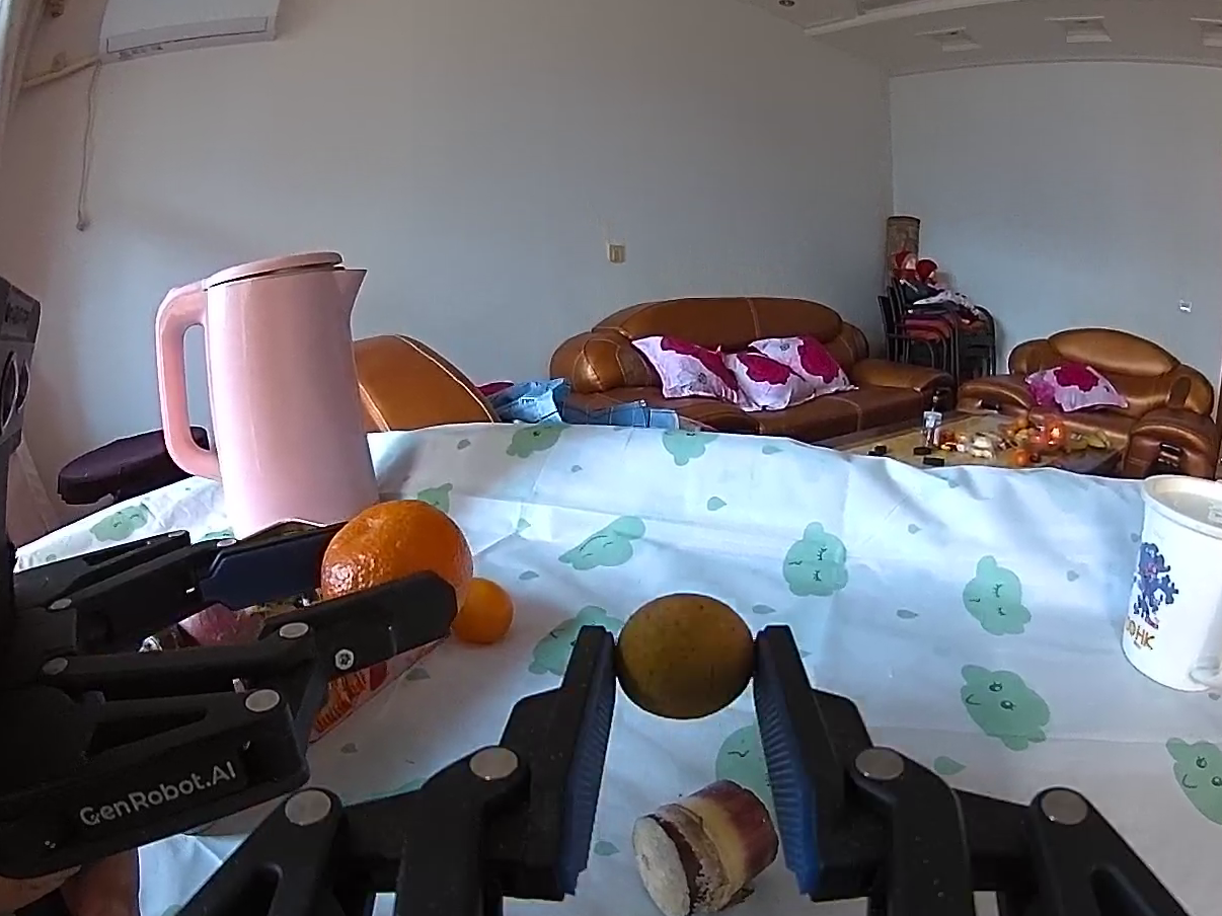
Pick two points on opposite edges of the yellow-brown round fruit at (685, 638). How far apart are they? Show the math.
True size ≈ 2.4 cm
Opposite edges: (685, 594), (685, 718)
Size in the image = 718 − 594 = 124 px
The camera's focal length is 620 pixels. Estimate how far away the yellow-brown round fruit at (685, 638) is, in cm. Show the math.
Depth = focal length × true size / size in the image = 620 × 2.4 / 124 = 12.0 cm
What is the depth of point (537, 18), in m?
2.356
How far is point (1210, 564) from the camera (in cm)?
21.9
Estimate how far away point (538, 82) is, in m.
2.472
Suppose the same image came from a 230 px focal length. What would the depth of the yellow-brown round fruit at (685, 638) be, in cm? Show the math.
Depth = focal length × true size / size in the image = 230 × 2.4 / 124 = 4.5 cm
